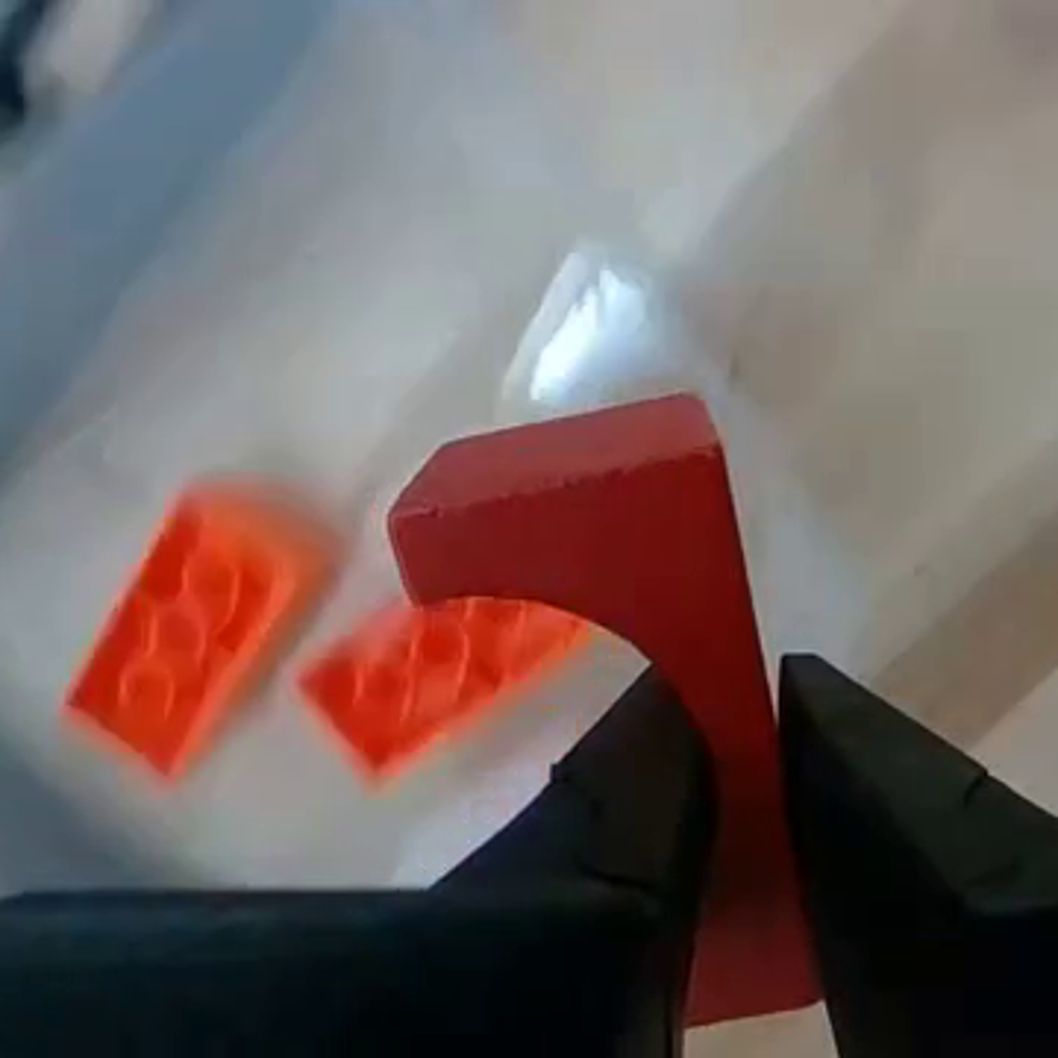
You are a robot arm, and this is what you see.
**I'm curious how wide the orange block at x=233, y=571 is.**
1.3 in

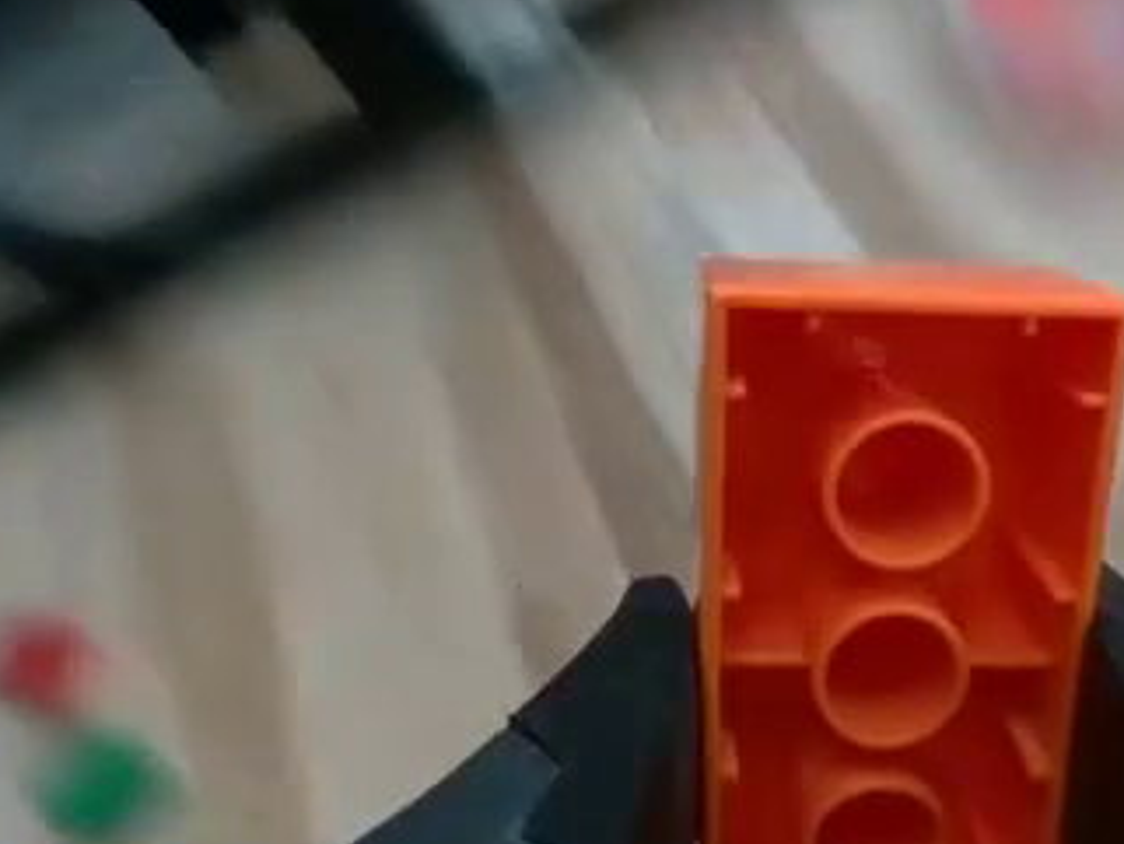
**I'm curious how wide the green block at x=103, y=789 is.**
1.8 in

